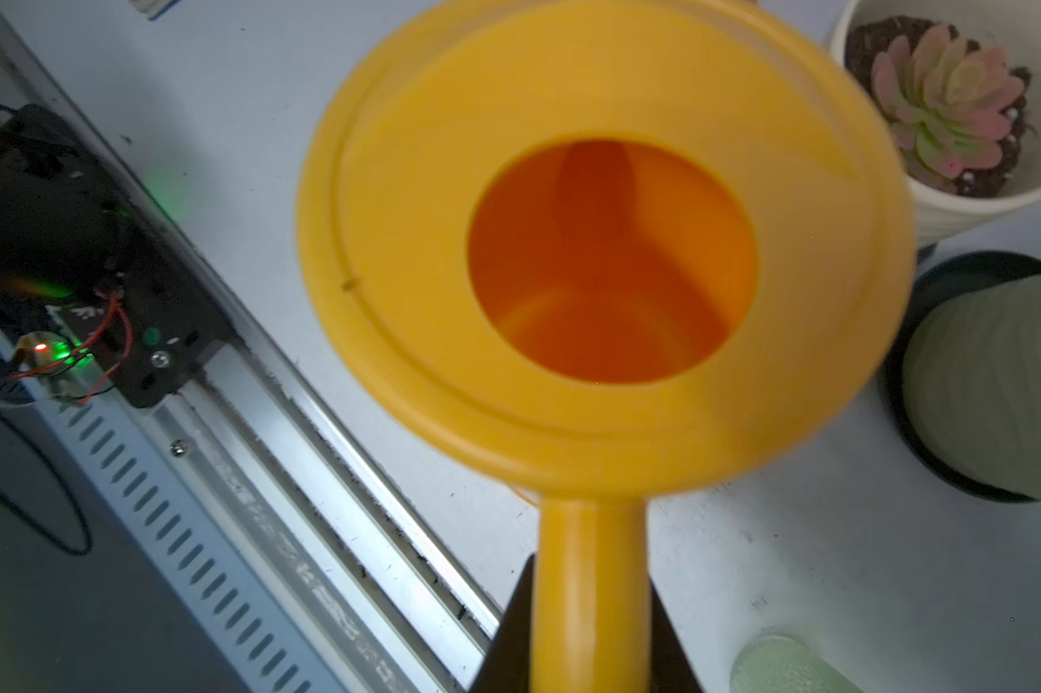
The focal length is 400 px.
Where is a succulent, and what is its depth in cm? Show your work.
Pixel: (943, 90)
Opposite edges: (924, 34), (984, 168)
Size in the image = √((984 − 924)² + (168 − 34)²) = 147 px
True size ≈ 5.6 cm
Depth = focal length × true size / size in the image = 400 × 5.6 / 147 = 15.2 cm
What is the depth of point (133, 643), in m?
0.239
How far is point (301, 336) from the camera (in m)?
0.254
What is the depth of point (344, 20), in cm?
27.0
